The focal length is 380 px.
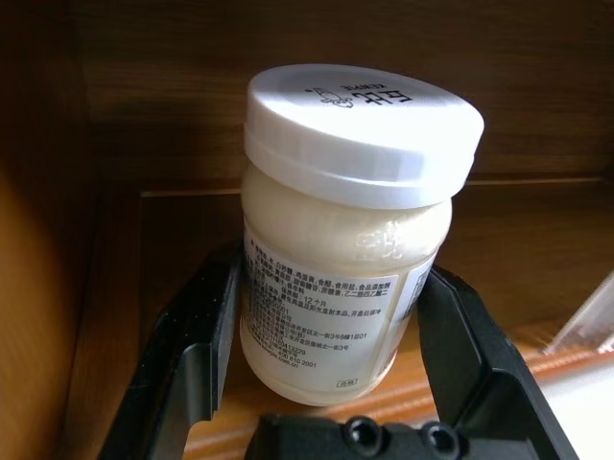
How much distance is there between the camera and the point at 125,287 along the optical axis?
0.145 m

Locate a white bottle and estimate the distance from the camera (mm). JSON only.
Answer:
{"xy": [345, 231], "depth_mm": 72}

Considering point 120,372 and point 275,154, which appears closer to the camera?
point 275,154

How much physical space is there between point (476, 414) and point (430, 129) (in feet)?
0.187

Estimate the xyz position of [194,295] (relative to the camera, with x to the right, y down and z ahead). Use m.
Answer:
(-0.023, 0.013, 0.079)

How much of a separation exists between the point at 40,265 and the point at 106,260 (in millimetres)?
62

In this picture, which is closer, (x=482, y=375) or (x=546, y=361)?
(x=482, y=375)

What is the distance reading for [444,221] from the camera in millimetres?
82

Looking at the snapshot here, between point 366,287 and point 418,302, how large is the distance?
0.031 meters

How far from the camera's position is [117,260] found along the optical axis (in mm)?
157

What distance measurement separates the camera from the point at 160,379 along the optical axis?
6.3 cm

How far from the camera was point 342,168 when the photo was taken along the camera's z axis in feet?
0.216

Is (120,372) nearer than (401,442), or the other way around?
(401,442)

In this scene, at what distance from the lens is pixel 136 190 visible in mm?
203

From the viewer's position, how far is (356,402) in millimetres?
109

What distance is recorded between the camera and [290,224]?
0.075 m

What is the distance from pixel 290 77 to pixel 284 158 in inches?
1.16

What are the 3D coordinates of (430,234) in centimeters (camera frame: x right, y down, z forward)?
(2.6, 0.1, 7.8)
